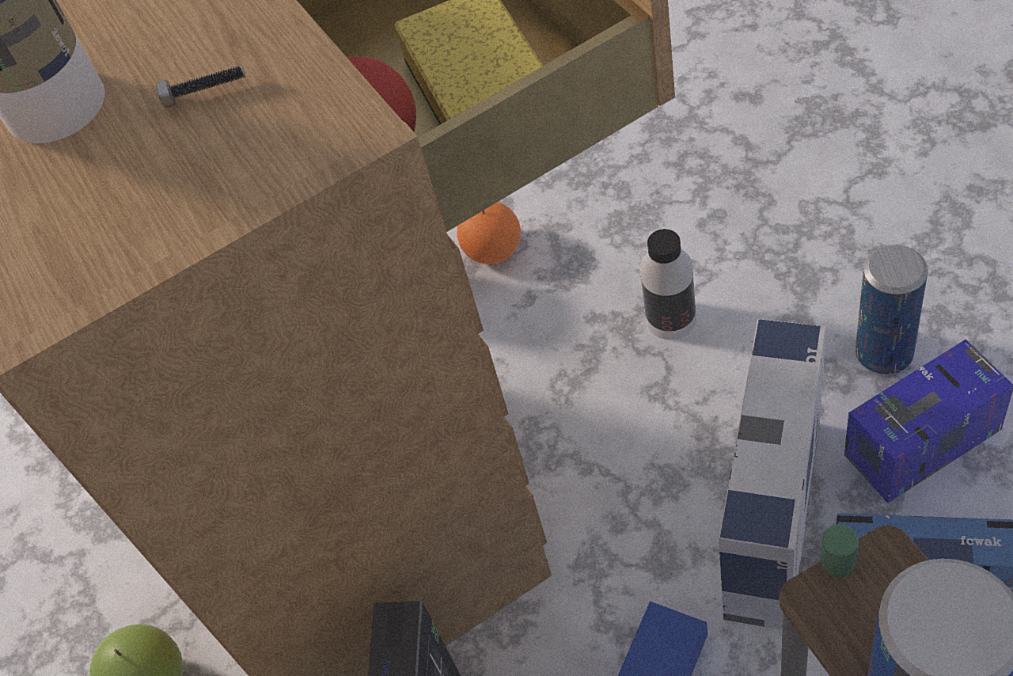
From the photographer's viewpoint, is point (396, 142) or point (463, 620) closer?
point (396, 142)

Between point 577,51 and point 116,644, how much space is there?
658 millimetres

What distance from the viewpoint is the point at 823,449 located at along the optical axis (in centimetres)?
119.3

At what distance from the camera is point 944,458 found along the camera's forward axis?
3.771 ft

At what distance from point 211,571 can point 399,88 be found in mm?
340

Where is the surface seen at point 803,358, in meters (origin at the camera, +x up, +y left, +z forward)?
(-0.016, -0.240, 1.067)

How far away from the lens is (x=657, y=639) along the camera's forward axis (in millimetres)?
1086

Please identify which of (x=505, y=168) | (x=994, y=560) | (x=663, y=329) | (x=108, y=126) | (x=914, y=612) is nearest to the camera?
(x=914, y=612)

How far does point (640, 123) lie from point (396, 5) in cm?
56.5

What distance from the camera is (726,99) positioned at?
145.4 centimetres

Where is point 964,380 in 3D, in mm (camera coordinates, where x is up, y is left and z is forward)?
(-36, -389, 1125)

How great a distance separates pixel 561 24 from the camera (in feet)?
2.92

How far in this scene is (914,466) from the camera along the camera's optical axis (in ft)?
3.69

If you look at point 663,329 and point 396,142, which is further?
point 663,329

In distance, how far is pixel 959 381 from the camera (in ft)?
3.69

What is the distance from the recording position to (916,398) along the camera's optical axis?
1122mm

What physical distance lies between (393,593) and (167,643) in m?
0.23

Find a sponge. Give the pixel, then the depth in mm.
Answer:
[464, 53], 844 mm
